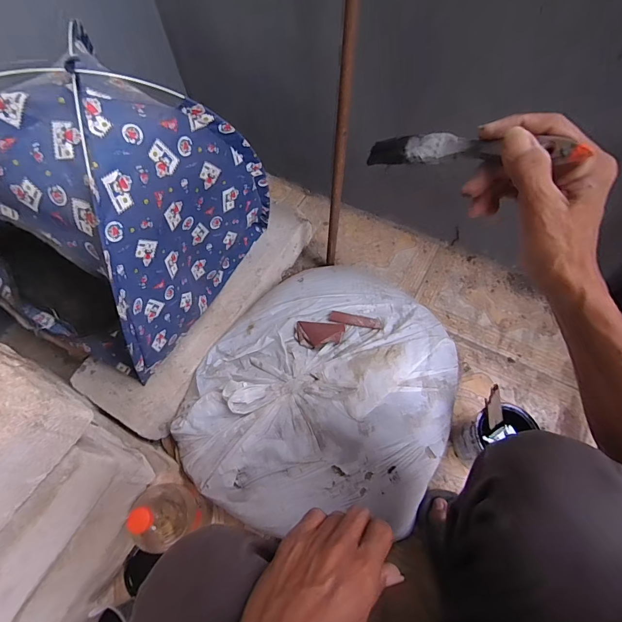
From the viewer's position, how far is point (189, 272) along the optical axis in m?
0.611

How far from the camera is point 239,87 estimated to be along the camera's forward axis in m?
0.867

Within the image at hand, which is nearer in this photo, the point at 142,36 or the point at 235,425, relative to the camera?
the point at 235,425

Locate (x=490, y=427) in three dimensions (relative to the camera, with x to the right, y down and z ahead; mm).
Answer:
(302, 197, 590)

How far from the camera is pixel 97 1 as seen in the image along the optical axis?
0.715 m

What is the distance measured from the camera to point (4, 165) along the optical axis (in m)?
0.403

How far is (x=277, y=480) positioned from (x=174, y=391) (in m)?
0.257

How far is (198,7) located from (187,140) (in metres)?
0.542

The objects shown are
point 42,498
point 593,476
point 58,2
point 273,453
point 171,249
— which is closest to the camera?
point 593,476

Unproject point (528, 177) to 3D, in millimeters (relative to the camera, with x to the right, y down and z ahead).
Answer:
(148, -91, 239)

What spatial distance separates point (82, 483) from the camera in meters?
0.442

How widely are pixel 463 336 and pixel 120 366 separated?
0.704 meters

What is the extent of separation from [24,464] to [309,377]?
0.401 meters

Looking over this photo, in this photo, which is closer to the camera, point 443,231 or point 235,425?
point 235,425

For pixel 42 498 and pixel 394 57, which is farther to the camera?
pixel 394 57

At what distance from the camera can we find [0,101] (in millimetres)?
377

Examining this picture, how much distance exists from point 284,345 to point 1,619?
1.620ft

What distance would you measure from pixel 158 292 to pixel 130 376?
0.224 m

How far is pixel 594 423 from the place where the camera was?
319 mm

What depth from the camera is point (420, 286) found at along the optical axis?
0.852 metres

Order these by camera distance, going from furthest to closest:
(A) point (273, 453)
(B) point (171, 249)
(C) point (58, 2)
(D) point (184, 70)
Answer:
1. (D) point (184, 70)
2. (C) point (58, 2)
3. (A) point (273, 453)
4. (B) point (171, 249)

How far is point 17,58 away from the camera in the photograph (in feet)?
2.137

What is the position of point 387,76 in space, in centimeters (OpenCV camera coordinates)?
(15.3, -46.9, 70.1)
